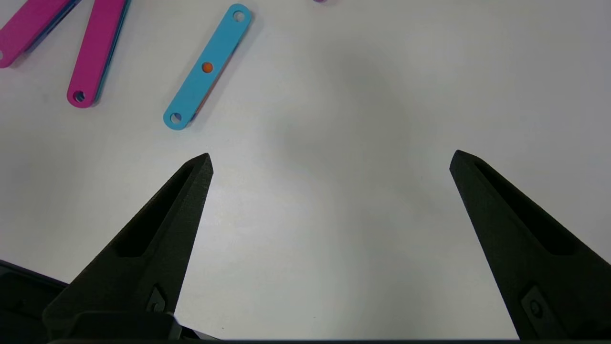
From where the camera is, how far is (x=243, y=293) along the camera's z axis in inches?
11.46

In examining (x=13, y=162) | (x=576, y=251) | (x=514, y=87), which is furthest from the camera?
(x=514, y=87)

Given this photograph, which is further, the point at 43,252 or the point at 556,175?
the point at 556,175

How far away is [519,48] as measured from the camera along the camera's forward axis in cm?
30.0

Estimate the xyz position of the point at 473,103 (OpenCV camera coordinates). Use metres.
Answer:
(0.160, -0.070, 0.299)

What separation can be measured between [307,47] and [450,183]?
188 mm

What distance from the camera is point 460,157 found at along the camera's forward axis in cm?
11.7

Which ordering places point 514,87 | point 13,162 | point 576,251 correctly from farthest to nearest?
point 514,87 > point 13,162 > point 576,251

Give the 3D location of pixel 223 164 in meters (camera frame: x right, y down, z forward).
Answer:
(-0.076, -0.010, 0.280)

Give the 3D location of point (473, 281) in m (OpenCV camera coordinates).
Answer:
(0.167, 0.106, 0.313)

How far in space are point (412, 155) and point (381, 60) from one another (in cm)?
9.4

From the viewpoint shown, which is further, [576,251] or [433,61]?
[433,61]

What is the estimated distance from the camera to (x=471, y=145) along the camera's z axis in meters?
0.302

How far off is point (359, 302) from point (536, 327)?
238 mm

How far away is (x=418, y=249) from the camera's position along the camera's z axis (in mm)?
304

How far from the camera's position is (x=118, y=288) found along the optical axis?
0.069 meters

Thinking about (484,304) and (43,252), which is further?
(484,304)

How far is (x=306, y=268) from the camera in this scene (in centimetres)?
29.5

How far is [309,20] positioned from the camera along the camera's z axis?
27.7cm

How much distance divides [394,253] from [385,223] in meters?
0.031

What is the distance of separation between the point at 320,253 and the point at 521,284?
0.219 m

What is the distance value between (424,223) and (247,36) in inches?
9.42

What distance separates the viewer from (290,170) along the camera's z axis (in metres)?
0.286
